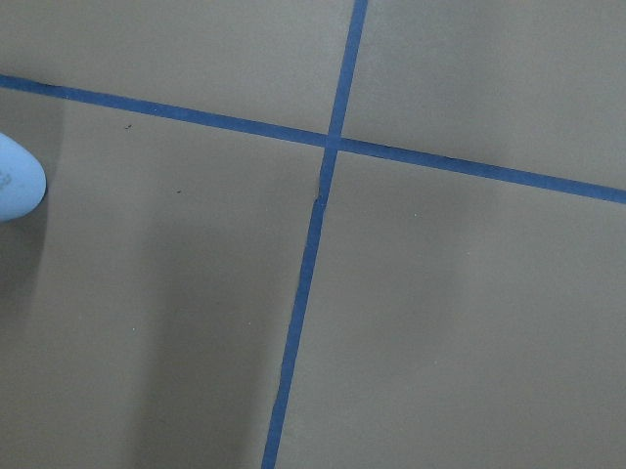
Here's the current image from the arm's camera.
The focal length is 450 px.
depth of the spot at <274, 181>
Use inches. Leave out the unit.
13.8

So is the spot at <248, 334> further from the camera than 7.6 inches, would you say? (Y/N)
Y.

Give me the depth of the spot at <484, 112>. Use inches. Leave out the unit.
13.7

Depth reading at the spot at <122, 446> (inches)? Leave out the unit.
13.8

what is distance between the spot at <74, 421> and the spot at <122, 446>
Use inches. Leave out the unit.
1.7

